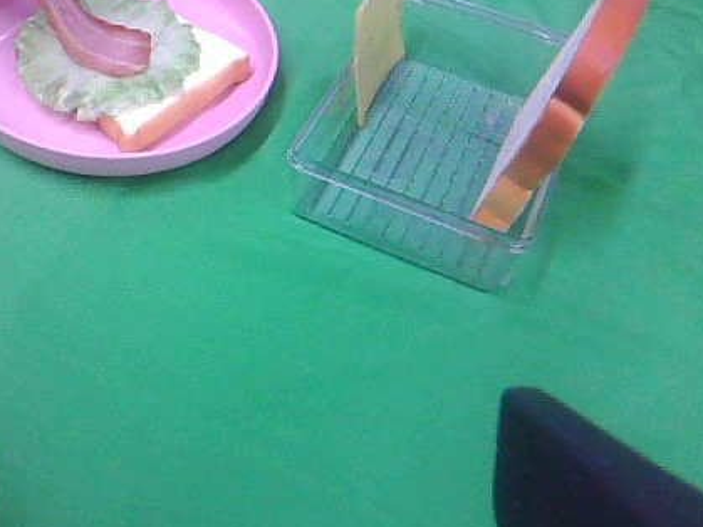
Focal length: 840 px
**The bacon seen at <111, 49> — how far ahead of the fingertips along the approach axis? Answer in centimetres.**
Approximately 41.5 centimetres.

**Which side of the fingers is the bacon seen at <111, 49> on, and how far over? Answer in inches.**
2.4 inches to the left or so.

